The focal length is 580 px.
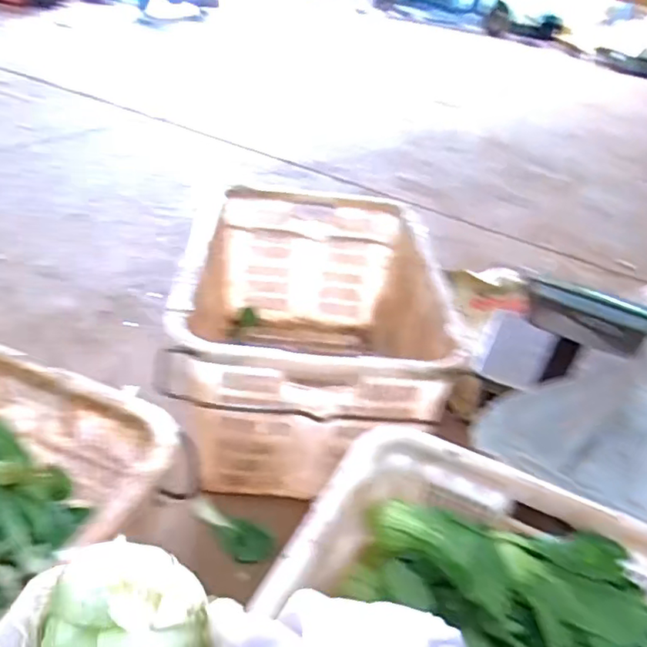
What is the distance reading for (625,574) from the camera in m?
0.670

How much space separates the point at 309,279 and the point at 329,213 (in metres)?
0.194

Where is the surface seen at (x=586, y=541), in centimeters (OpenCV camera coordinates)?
(30.3, 25.2, 67.3)

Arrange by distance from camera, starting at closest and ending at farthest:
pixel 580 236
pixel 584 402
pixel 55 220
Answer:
pixel 584 402, pixel 55 220, pixel 580 236

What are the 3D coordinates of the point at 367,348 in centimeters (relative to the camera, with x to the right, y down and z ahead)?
(10.8, 6.2, 145.5)

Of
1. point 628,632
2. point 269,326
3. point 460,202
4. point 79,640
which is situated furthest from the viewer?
point 460,202

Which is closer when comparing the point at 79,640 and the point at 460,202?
the point at 79,640

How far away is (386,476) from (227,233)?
806mm

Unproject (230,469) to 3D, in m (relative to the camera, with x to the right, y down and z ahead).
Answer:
(-0.165, 0.259, 1.035)

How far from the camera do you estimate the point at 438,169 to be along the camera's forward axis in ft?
8.513

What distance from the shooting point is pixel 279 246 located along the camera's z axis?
144.2 cm

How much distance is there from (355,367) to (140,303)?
874mm

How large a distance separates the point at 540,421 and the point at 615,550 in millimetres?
528

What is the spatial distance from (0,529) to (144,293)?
0.936m

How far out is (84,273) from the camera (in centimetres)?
161.9

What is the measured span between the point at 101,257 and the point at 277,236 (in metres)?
0.601

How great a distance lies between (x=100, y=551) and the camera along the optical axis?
24.9 cm

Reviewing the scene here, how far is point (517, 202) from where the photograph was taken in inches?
93.47

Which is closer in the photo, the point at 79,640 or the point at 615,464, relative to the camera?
the point at 79,640

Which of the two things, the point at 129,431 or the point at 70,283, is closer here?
the point at 129,431

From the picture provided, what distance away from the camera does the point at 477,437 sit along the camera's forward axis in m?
1.072

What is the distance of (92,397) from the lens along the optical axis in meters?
0.694

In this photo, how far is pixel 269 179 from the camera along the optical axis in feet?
8.407
